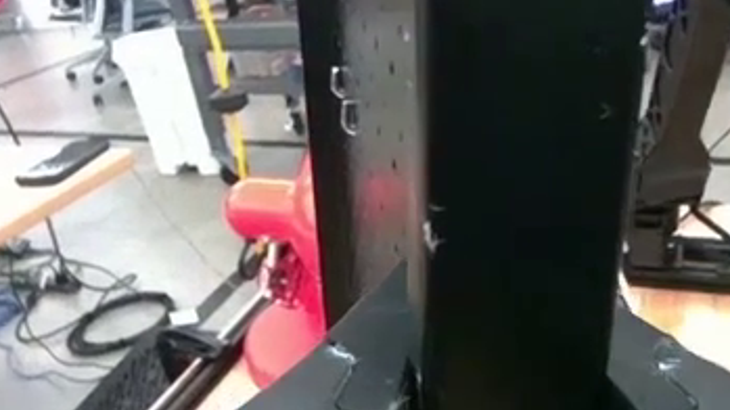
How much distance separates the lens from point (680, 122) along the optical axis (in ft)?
1.93

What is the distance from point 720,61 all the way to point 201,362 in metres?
0.54

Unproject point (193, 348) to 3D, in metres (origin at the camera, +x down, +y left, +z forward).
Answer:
(0.136, 0.162, 0.669)

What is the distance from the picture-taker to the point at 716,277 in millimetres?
659

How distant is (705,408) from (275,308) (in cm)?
64.2

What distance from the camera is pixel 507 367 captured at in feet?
0.21

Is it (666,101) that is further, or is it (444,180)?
(666,101)

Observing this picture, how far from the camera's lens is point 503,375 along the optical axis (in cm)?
6.5

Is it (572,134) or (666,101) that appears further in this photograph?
(666,101)

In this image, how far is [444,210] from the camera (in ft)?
0.20

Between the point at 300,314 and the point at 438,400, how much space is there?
608 millimetres

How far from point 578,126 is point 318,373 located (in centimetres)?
3.5

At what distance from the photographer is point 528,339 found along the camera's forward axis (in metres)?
0.06

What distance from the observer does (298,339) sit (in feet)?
2.09

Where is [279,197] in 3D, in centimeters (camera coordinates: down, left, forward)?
(-0.7, 7.3, 59.3)

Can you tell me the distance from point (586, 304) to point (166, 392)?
0.64m

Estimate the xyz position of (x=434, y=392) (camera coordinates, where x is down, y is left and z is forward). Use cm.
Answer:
(1.8, -0.7, 6.7)

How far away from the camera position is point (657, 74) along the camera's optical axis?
1.915 feet

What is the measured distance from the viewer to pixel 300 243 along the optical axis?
1.872 ft
